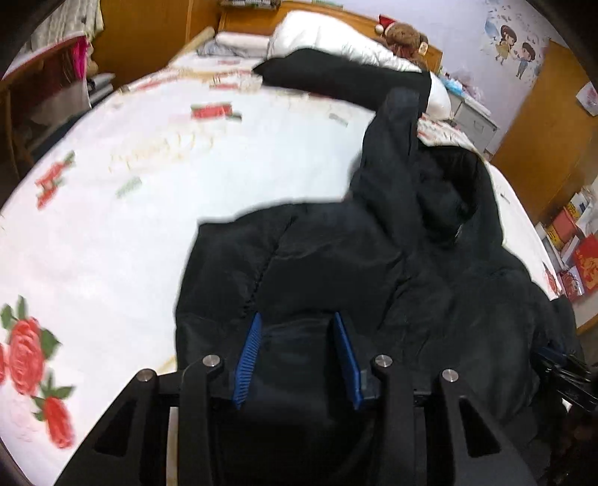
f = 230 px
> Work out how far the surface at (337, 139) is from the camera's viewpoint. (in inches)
About 14.6 in.
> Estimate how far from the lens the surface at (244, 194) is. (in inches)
Looks like 9.5 in.
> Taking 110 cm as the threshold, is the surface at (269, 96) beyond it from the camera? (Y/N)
N
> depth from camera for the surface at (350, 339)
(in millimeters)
Around 92 mm.
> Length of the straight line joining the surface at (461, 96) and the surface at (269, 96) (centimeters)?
It comes to 123.7 cm.
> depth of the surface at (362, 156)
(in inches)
9.6 in, roughly.
